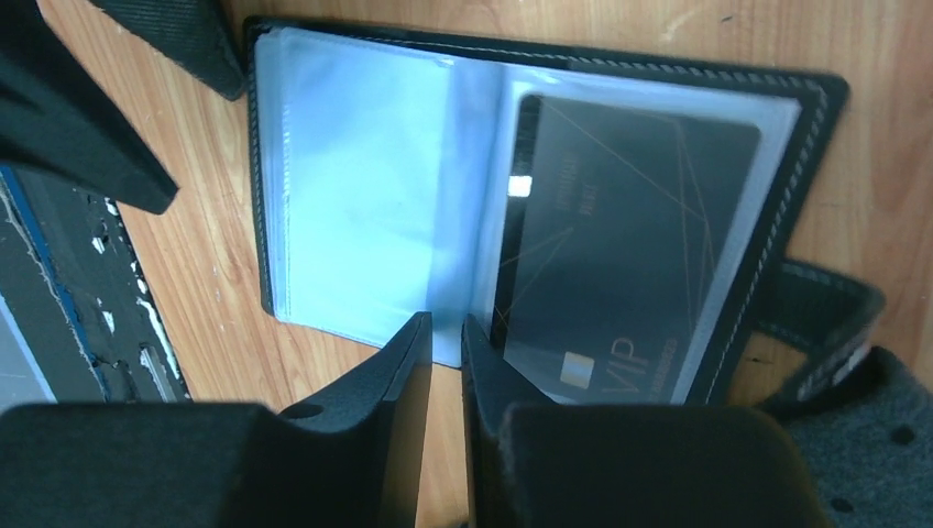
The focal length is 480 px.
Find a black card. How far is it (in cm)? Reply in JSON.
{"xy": [626, 182], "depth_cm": 11.8}
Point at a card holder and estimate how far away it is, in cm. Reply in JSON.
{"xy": [763, 116], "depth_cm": 10.4}
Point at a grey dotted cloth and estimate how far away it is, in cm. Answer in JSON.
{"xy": [859, 431], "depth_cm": 10.2}
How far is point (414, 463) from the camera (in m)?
0.105
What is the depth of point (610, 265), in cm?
12.7
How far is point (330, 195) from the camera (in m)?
0.145
